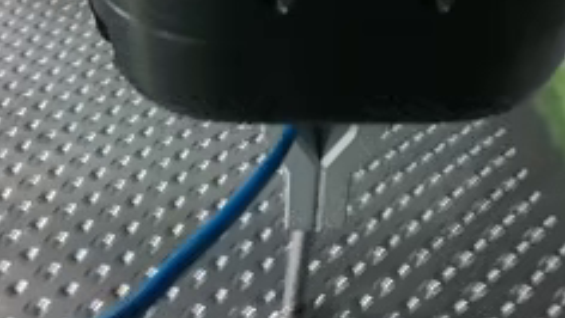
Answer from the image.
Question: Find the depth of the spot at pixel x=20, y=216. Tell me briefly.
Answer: Depth: 32.2 cm.

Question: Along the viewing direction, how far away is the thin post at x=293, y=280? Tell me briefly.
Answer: 27.4 cm, roughly.

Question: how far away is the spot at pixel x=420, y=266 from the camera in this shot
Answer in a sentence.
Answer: I'd estimate 32.3 cm.

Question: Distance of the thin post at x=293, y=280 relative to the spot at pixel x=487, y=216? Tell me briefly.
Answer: 12.9 cm or so.

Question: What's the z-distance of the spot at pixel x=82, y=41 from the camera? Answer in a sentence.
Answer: The depth is 46.7 cm.

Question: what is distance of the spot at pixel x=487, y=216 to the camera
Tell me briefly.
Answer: 35.8 cm, roughly.

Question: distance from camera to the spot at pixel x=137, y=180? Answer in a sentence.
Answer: It's 35.8 cm away.

